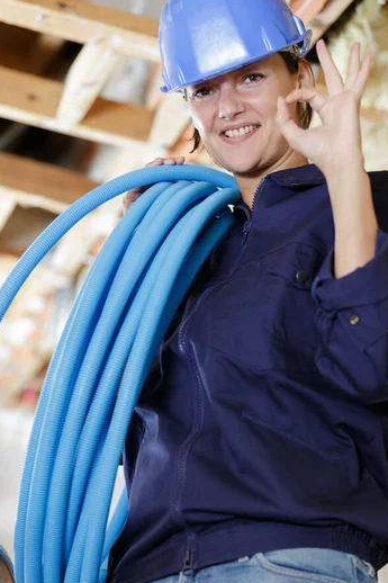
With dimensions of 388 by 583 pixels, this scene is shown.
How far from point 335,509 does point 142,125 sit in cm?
221

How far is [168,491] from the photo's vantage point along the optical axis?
1.31 m

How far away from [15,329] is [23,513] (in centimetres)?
357

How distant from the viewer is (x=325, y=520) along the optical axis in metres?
1.23

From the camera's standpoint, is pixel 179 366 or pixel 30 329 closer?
pixel 179 366

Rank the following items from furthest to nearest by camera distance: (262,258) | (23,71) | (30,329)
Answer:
(30,329) > (23,71) > (262,258)

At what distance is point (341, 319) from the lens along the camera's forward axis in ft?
3.94

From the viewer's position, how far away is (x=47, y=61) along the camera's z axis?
12.6 feet

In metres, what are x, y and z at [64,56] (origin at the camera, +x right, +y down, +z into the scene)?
(-0.51, -0.93, 3.86)

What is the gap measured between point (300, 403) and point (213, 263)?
0.37m

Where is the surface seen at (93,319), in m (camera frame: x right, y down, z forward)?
(-0.16, 0.04, 1.59)

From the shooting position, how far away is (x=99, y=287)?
1547 mm

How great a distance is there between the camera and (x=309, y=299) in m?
1.34

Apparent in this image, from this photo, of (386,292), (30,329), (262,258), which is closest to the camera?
(386,292)

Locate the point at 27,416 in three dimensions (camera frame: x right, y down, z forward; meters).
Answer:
(-0.98, 0.74, 5.79)

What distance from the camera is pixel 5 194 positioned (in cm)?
371

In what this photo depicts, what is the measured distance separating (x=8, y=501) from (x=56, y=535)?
13.2 feet

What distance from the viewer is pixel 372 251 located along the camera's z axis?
119cm

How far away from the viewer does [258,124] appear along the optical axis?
5.02 feet

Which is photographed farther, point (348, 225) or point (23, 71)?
point (23, 71)

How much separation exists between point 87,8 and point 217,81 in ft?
3.80

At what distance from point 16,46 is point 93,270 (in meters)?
2.41
